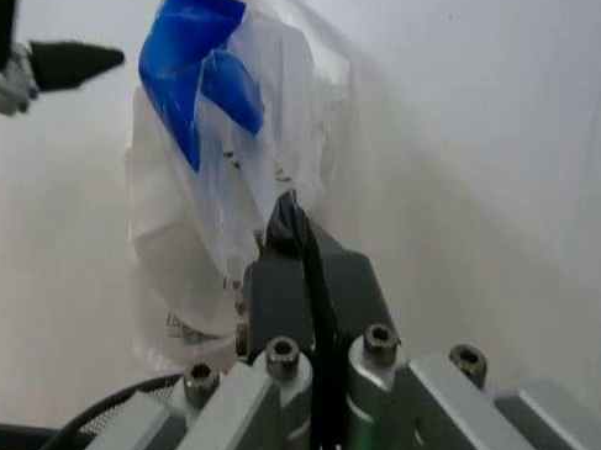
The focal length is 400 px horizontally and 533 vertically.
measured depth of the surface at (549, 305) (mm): 500
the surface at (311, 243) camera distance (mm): 131
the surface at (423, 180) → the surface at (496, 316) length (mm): 157
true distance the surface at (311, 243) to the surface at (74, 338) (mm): 590
